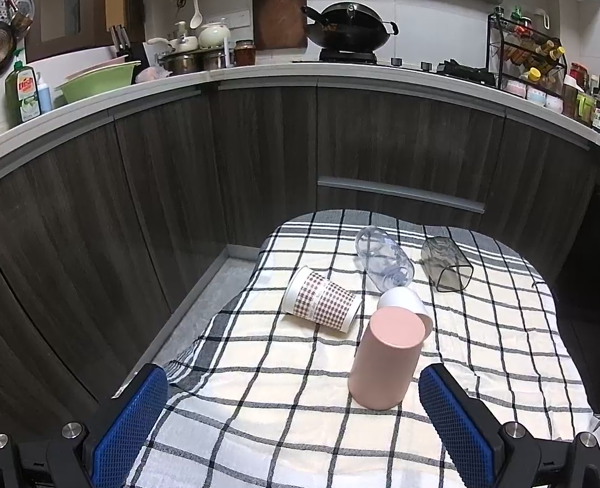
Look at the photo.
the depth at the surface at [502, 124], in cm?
about 73.0 cm
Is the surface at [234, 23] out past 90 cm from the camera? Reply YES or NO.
YES
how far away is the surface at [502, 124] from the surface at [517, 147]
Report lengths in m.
about 0.089 m
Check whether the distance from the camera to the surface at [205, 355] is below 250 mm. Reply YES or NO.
NO
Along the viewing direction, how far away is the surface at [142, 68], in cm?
about 106.8 cm
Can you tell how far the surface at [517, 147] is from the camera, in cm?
about 74.8 cm
